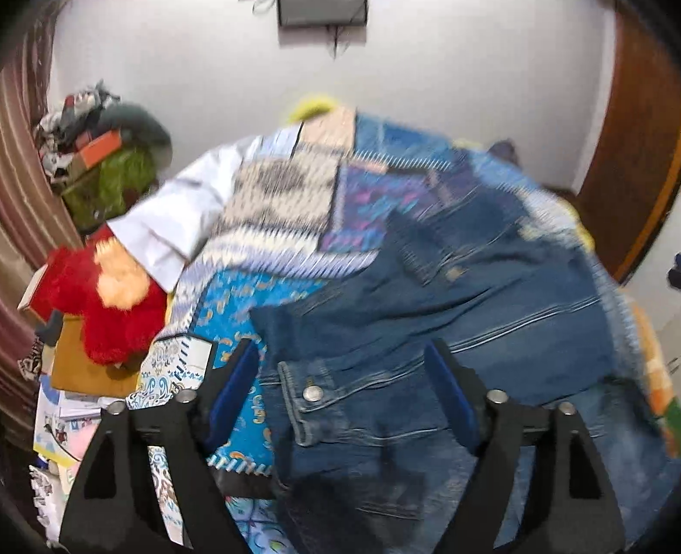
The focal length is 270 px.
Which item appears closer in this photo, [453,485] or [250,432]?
[453,485]

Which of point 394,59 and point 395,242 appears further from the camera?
point 394,59

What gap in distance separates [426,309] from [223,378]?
26.8 cm

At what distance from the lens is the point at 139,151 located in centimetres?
104.5

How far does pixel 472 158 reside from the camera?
23.52 inches

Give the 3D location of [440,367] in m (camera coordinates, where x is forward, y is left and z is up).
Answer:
(0.093, -0.038, -0.035)

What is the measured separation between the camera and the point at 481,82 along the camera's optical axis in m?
1.07

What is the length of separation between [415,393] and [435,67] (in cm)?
152.3

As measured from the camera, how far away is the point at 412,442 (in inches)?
8.65

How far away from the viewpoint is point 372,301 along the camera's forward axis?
0.32 m

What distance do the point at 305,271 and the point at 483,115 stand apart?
5.213 feet

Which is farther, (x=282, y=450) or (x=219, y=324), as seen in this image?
(x=219, y=324)

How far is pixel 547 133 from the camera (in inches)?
49.66

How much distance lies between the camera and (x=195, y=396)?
0.07 meters

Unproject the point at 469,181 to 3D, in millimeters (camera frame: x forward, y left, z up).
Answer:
(524, -293, 216)

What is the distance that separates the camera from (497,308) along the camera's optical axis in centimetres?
28.3

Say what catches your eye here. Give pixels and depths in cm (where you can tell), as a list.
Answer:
- patchwork bedspread (281,202): 47.2 cm
- red plush toy (103,306)

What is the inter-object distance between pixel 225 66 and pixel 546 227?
148.4 cm
